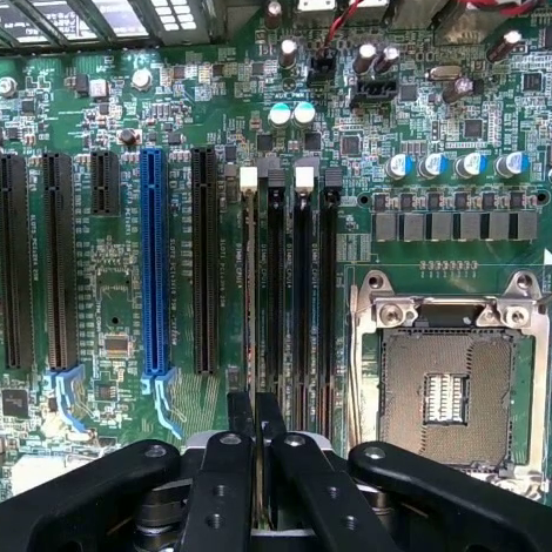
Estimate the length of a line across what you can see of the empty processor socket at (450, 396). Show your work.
Physical size ≈ 4.8 cm
Opposite edges: (383, 394), (507, 399)
Apparent size = √((507 − 383)² + (399 − 394)²) = 124 px
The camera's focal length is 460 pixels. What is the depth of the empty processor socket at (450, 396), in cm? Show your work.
Depth = focal length × physical size / apparent size = 460 × 4.8 / 124 = 17.8 cm
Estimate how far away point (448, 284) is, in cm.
18.1
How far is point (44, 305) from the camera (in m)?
0.200
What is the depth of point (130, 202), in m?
0.193
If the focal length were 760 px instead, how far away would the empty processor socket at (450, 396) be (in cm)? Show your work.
Depth = focal length × physical size / apparent size = 760 × 4.8 / 124 = 29.4 cm
